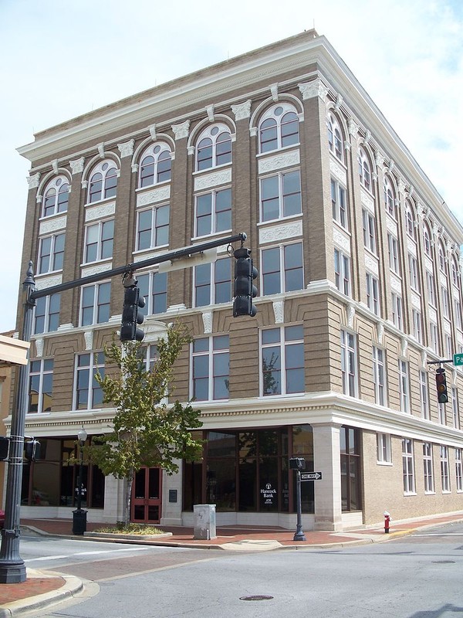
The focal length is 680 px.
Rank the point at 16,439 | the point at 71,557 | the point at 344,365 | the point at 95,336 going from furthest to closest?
the point at 95,336 > the point at 344,365 > the point at 71,557 > the point at 16,439

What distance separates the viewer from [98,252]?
36.5 metres

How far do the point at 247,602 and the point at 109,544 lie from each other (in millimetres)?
13079

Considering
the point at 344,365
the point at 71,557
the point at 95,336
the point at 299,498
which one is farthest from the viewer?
the point at 95,336

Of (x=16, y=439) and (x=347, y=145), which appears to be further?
(x=347, y=145)

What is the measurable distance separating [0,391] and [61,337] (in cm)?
774

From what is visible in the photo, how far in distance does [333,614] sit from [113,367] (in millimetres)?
24620

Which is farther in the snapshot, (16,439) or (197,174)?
(197,174)

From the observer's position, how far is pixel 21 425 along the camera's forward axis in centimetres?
1421

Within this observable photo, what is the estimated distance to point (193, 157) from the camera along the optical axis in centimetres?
3447

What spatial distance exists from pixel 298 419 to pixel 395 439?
320 inches

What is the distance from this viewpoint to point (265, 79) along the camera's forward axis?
32.8 metres

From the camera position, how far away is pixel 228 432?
3022cm

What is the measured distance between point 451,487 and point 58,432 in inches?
922

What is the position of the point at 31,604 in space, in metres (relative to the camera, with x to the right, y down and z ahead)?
(-3.26, 4.81, 11.10)

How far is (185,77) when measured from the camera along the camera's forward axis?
35.4 meters

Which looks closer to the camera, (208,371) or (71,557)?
(71,557)

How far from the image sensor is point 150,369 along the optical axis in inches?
1276

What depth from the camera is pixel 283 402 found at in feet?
91.0

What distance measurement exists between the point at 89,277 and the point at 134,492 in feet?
60.3

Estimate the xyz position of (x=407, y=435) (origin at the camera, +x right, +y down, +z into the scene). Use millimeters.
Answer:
(8858, 6366, 34406)

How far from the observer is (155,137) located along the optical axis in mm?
36062

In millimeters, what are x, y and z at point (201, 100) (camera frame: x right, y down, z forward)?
(-1553, -10638, 34750)
